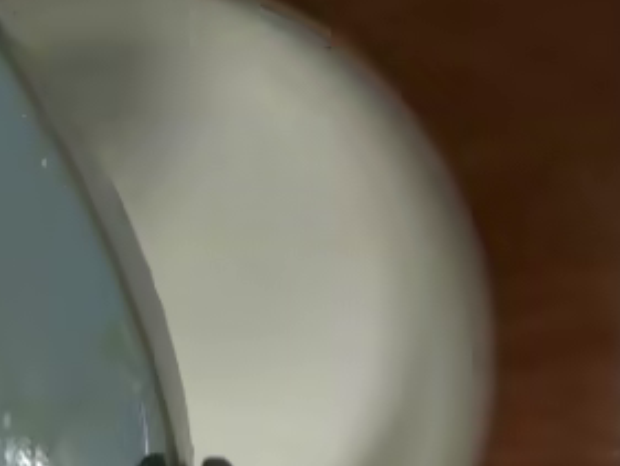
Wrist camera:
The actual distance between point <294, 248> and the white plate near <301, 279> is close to 9 mm.
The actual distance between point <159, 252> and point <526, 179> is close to 96 mm.
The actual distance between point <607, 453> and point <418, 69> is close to 105 mm.
